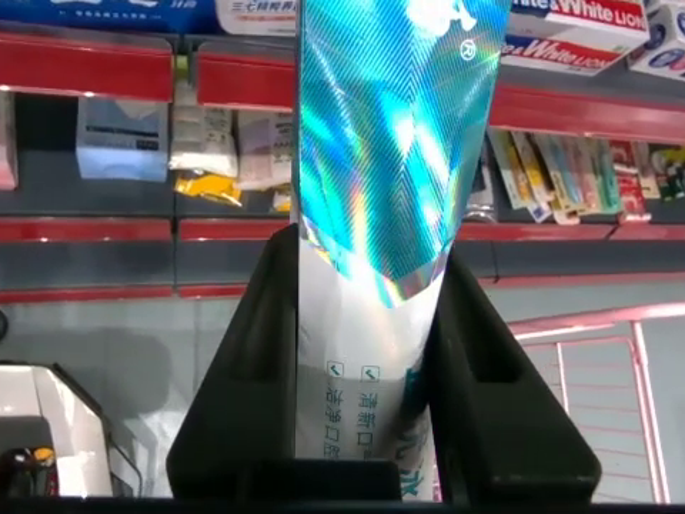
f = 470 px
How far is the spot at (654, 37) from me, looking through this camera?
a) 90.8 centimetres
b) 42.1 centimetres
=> b) 42.1 centimetres
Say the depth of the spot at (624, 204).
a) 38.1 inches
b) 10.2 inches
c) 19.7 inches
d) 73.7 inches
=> a) 38.1 inches
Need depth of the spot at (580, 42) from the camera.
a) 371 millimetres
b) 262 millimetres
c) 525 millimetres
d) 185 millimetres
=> a) 371 millimetres
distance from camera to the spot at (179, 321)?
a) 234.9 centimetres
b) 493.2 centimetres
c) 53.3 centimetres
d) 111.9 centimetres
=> d) 111.9 centimetres
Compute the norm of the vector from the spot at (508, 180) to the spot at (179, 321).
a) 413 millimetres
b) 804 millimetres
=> b) 804 millimetres
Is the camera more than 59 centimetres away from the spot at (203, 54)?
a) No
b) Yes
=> a) No
